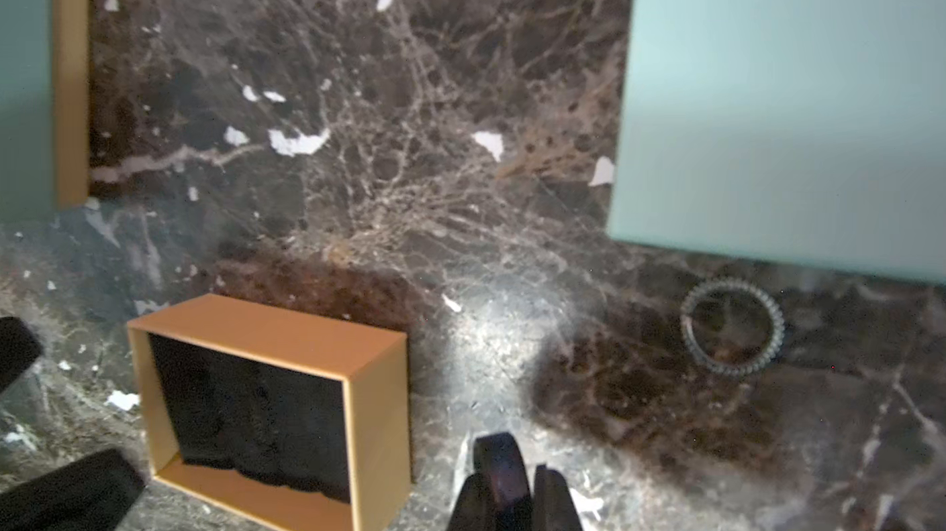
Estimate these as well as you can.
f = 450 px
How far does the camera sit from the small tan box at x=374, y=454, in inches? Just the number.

4.5

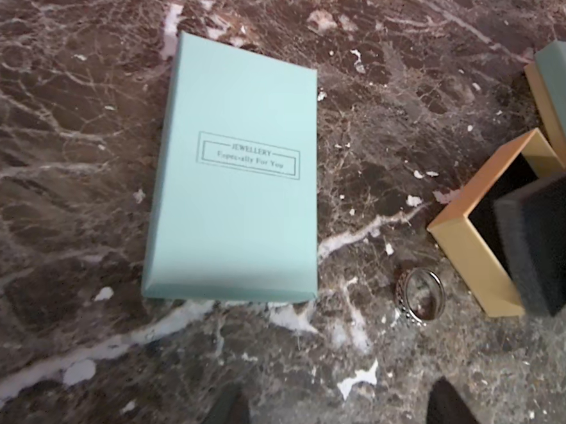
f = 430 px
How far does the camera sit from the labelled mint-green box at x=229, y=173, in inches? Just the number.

5.4

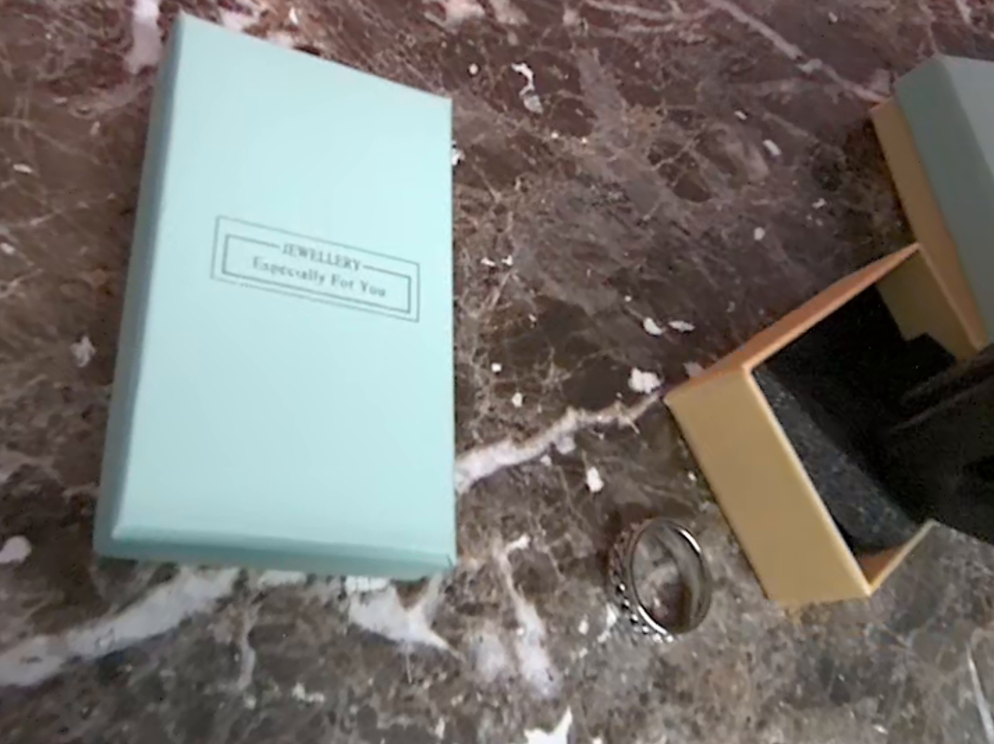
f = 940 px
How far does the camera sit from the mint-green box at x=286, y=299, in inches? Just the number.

5.7

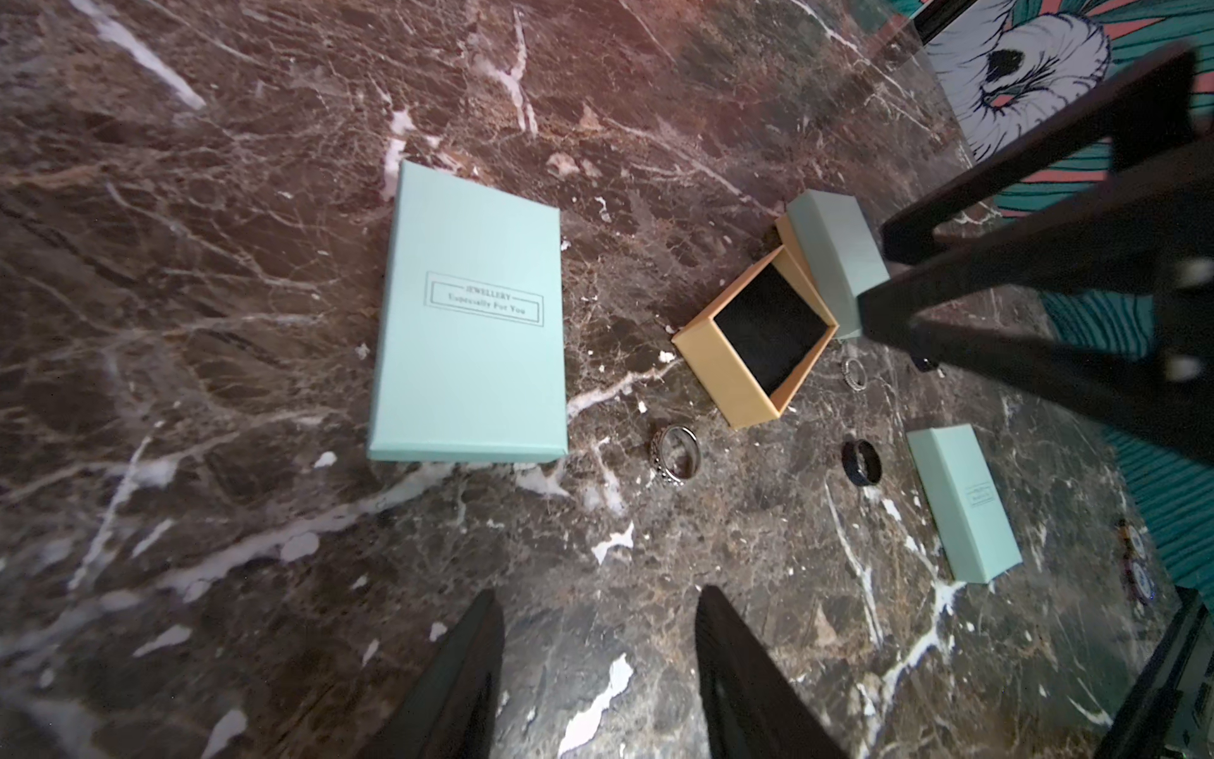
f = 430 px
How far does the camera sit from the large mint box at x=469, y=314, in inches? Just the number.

4.7

